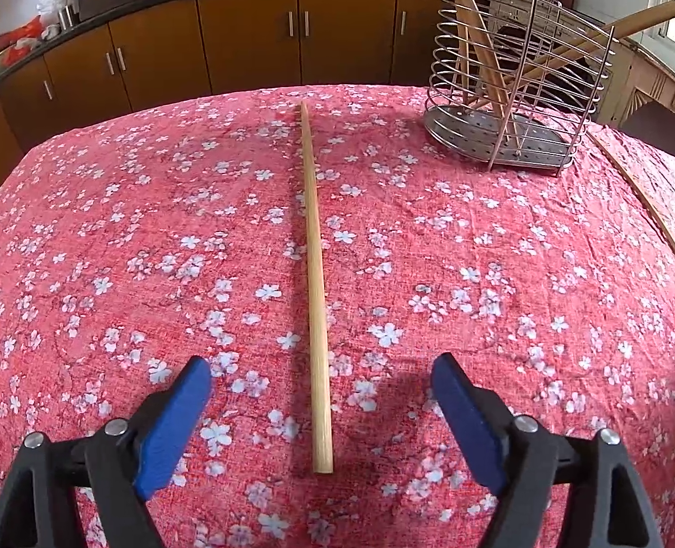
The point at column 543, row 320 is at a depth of 13.3cm.
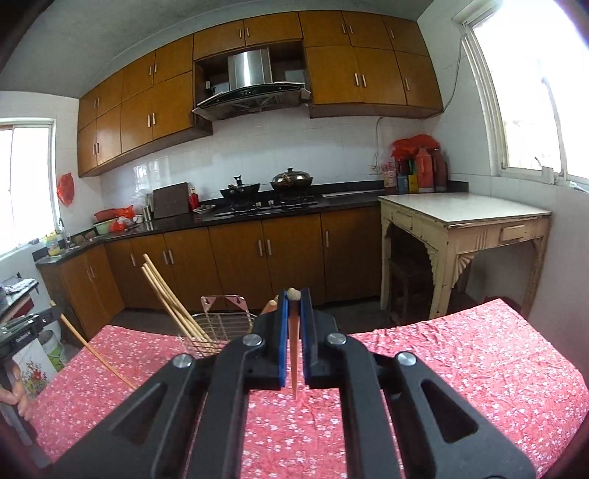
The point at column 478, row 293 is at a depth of 123.9cm.
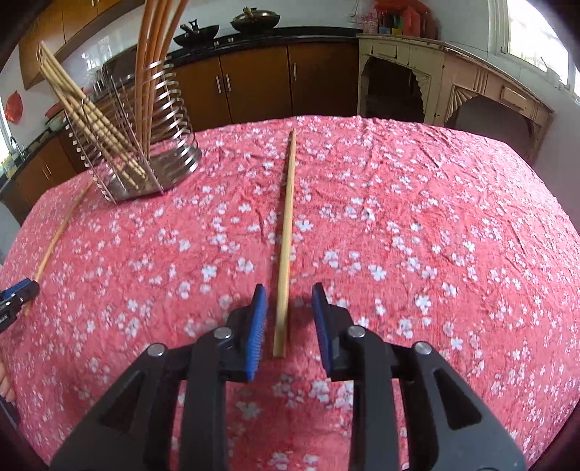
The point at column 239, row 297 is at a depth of 13.1cm.
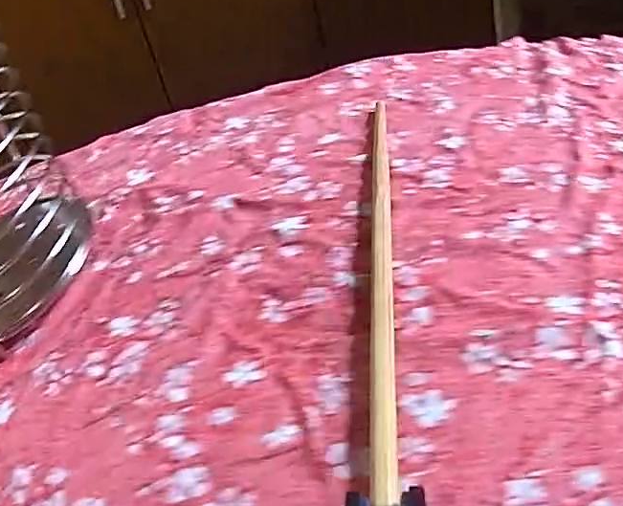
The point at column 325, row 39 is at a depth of 129.0cm.
